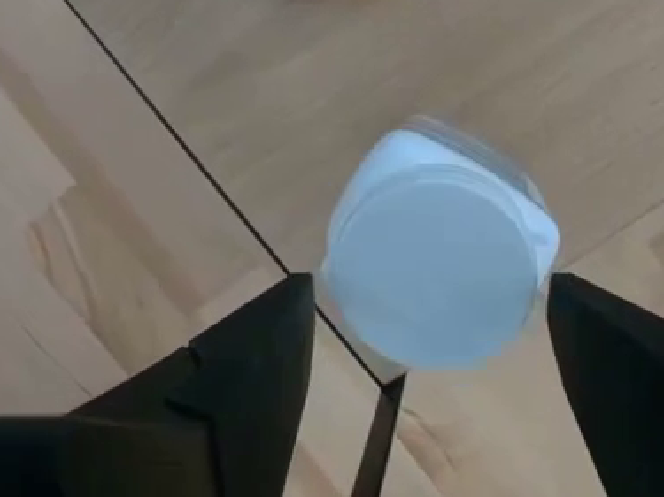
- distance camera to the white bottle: 11 centimetres
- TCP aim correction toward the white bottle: right: 0 centimetres, up: 1 centimetre
